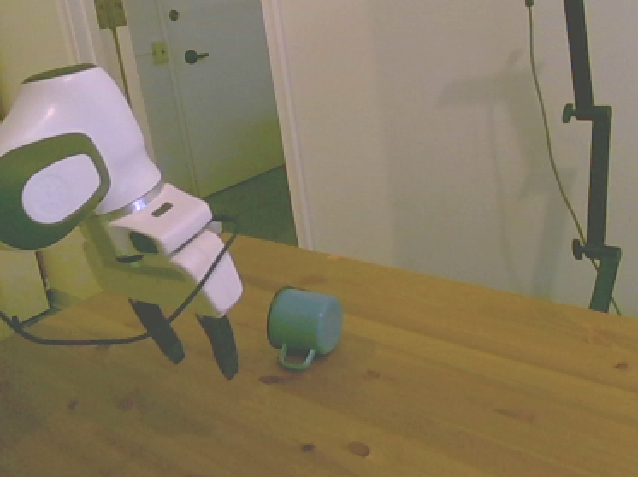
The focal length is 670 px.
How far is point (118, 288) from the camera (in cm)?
72.0
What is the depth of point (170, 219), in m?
0.613
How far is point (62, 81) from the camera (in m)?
0.577
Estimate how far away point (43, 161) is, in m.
0.533
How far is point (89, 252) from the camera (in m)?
0.718
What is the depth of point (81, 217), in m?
0.563
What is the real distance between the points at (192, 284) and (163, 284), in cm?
4.8
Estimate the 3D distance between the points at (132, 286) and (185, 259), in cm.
12.9
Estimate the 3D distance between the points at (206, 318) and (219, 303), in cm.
5.0
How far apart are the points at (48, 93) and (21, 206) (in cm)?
10.5
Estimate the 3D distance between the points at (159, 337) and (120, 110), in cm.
27.3
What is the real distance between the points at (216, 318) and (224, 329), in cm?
2.0
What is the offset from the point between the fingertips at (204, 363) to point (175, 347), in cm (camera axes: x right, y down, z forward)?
-3.6, -1.1, 2.0
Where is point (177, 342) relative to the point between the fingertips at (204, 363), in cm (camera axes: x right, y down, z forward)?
-3.5, -1.6, 2.2
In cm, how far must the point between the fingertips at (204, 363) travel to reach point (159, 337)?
5.7
